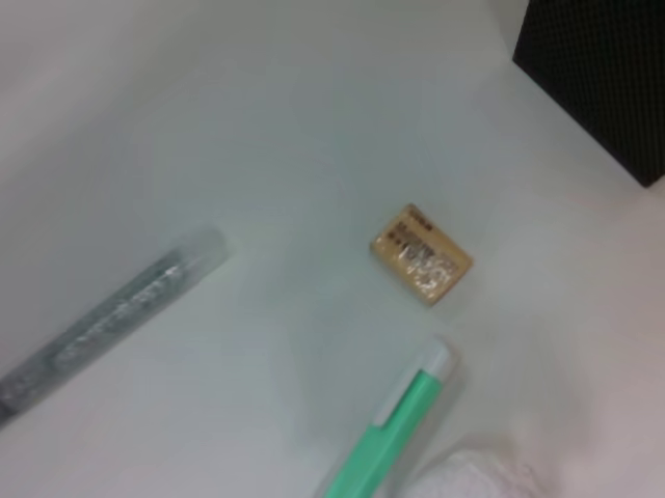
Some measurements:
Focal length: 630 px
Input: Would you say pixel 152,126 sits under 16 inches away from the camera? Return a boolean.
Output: true
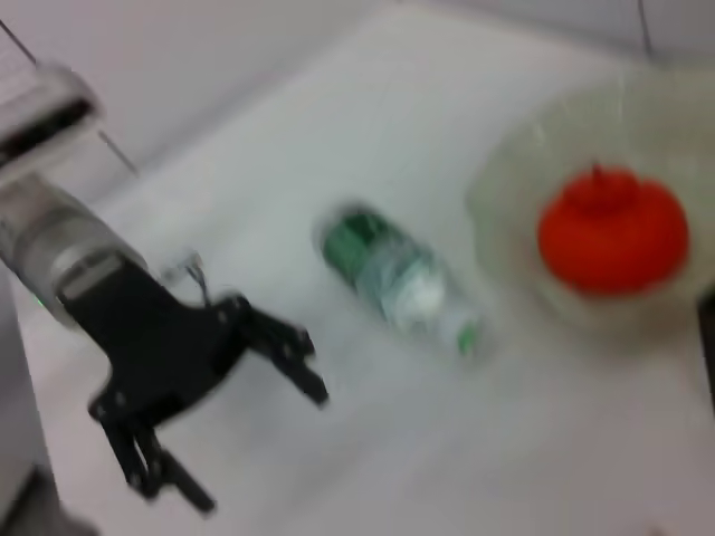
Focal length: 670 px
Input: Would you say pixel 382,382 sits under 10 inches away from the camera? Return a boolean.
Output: false
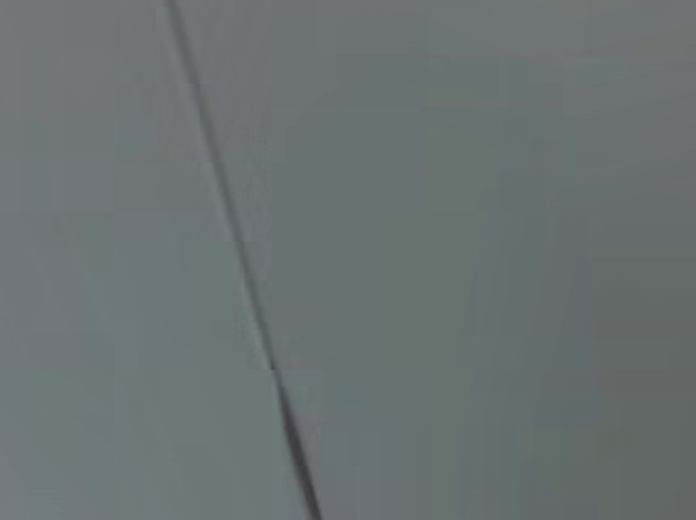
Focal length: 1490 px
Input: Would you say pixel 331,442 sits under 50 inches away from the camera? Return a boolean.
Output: true
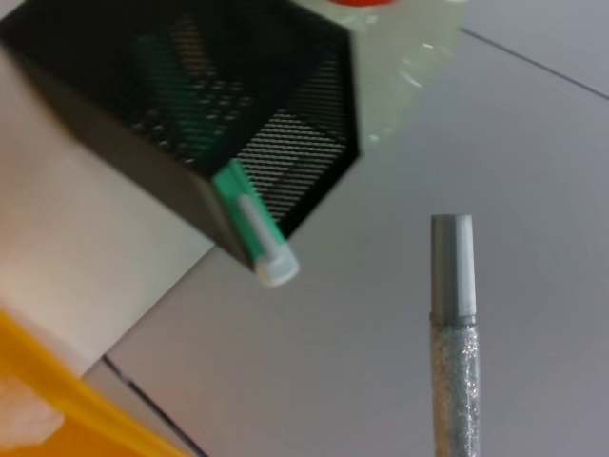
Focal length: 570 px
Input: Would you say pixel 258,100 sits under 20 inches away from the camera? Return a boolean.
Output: true
